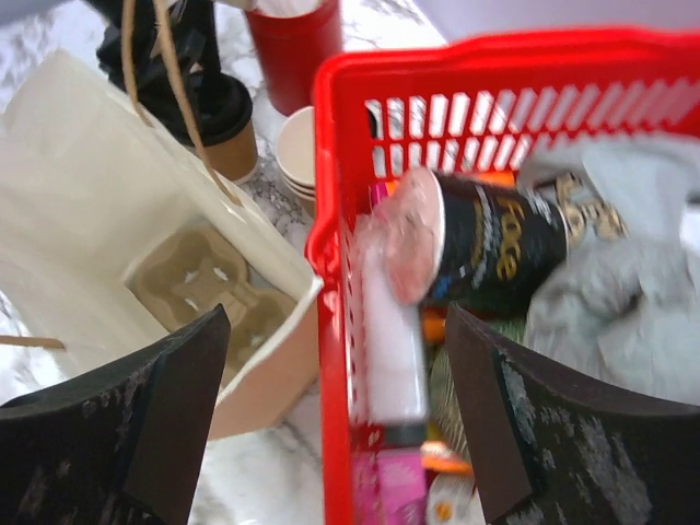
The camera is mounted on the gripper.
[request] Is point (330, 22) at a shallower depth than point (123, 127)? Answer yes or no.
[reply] No.
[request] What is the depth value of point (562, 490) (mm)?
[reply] 69 mm.
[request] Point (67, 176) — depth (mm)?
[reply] 305 mm.
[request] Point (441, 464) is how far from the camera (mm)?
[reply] 371 mm.
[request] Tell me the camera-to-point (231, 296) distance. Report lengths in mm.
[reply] 476 mm.
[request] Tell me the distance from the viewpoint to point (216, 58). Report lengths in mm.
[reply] 408 mm.
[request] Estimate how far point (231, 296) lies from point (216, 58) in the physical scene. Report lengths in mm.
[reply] 243 mm.
